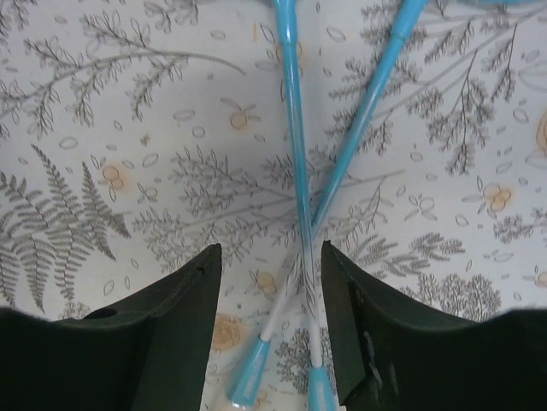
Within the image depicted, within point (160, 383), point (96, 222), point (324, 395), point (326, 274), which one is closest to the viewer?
point (160, 383)

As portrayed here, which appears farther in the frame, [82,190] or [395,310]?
[82,190]

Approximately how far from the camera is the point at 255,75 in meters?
0.170

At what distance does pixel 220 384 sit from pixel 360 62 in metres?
0.227

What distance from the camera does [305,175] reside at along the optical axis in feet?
0.603

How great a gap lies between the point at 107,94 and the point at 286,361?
200mm

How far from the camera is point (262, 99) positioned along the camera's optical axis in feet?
0.569

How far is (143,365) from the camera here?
0.062m

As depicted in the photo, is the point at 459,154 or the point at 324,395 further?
the point at 324,395

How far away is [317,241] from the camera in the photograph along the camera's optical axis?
0.201 metres

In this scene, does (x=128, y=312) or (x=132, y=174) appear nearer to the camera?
(x=128, y=312)

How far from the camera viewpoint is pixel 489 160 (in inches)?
7.21

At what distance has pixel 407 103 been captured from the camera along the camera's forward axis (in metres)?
0.173

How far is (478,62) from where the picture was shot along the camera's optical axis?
0.166 metres

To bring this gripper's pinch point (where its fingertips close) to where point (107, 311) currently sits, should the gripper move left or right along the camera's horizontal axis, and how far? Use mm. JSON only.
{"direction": "left", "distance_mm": 38}

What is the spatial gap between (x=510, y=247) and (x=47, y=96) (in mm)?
276

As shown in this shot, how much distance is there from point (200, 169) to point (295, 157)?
2.08 inches

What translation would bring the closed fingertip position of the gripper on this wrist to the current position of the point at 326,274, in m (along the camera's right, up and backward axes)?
(0.022, -0.007, 0.014)

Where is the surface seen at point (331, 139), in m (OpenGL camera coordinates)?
(0.031, 0.038, -0.180)

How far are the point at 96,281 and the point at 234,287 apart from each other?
0.289 feet

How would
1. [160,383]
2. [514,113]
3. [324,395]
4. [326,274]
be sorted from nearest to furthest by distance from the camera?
[160,383] → [326,274] → [514,113] → [324,395]

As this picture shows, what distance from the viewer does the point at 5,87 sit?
172 mm

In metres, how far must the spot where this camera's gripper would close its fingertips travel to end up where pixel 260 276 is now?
0.064

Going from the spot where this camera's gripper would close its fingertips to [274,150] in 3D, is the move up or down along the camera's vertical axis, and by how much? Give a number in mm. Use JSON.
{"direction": "up", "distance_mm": 51}

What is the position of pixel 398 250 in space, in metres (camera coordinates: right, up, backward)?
(0.075, -0.025, -0.202)

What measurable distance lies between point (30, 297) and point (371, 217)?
0.731ft

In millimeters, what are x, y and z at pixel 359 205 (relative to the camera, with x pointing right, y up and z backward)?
(49, 2, -193)
